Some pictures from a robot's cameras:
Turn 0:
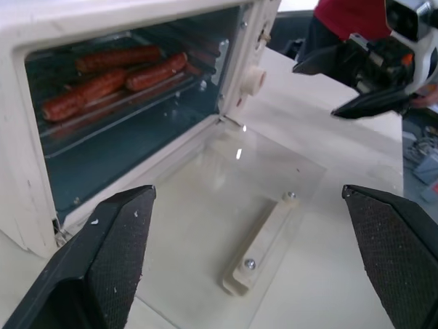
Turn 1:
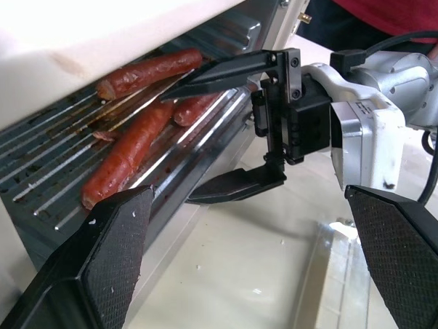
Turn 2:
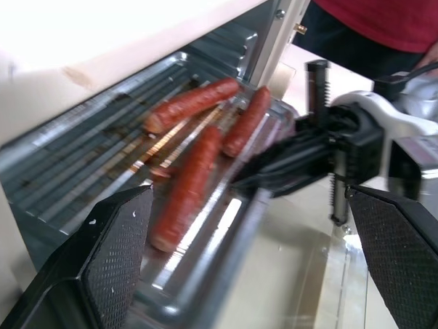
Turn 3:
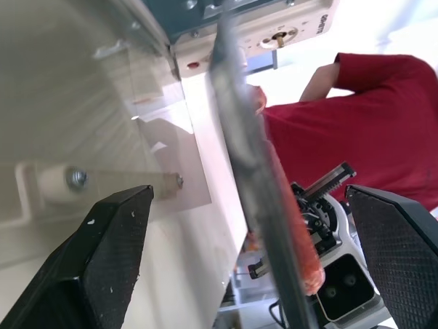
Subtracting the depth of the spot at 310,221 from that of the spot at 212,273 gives 5.6 in.
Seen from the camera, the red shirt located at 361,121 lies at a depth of 31.7 in.
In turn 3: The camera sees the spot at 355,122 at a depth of 31.8 in.
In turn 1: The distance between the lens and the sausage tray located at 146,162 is 7.9 in.
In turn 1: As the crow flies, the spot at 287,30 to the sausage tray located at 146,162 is 6.4 in.
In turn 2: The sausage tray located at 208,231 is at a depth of 6.5 in.
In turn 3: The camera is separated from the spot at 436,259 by 2.3 in.
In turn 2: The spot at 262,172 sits 7.0 in from the camera.
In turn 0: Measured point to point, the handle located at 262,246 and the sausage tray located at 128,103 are 7.4 in apart.
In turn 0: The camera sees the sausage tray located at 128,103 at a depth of 11.2 in.
